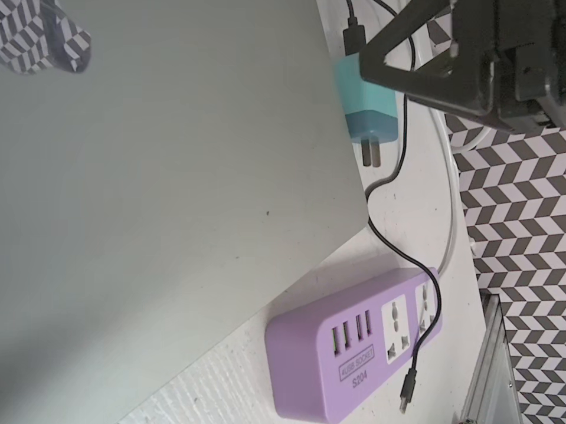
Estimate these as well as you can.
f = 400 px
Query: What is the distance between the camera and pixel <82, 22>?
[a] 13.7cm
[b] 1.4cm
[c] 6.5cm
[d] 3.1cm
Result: [a]
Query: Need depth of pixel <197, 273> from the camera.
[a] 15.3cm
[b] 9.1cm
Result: [a]
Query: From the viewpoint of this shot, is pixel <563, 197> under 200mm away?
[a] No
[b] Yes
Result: [a]
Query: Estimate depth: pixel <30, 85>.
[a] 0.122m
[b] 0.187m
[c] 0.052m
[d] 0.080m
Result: [a]
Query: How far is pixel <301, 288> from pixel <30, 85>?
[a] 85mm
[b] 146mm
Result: [b]
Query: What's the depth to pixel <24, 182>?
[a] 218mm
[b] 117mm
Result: [b]
